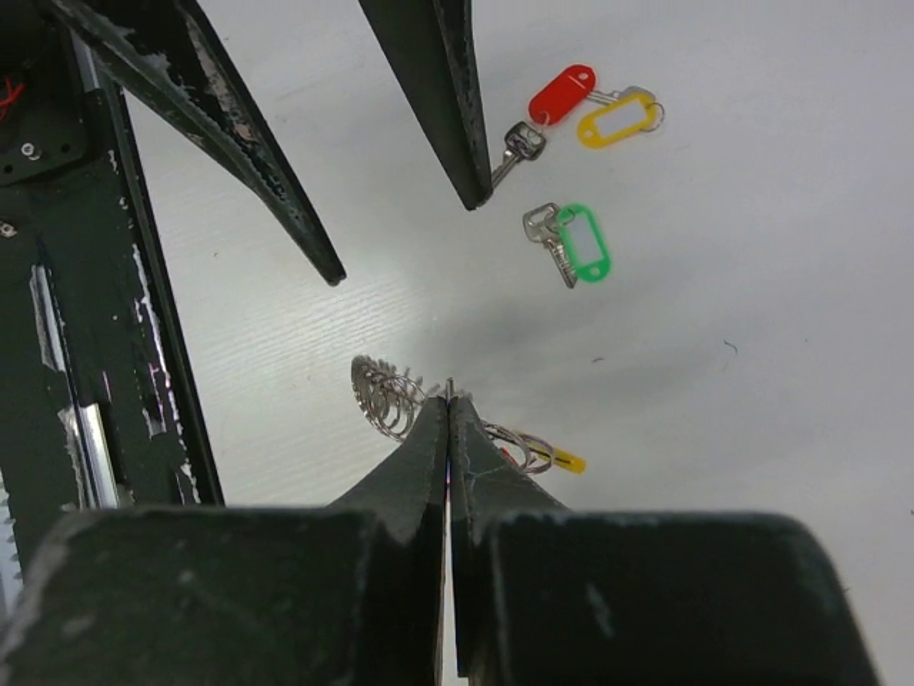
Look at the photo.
Not the length, the width: how wide is the red-tagged key seen at (566, 92)? Roughly is fine.
0.02 m
For my lab report, what is the width of the yellow tag seen at (620, 120)? Roughly is fine.
0.02 m
Calculate the distance from the red-tagged key seen at (566, 92) to the yellow tag seen at (620, 120). Roughly is fine.
0.04 m
How long is the red-tagged key seen at (566, 92) in reality? Roughly is fine.
0.05 m
What is the true length of the yellow tag seen at (620, 120), not its size in pixels? Roughly is fine.
0.05 m
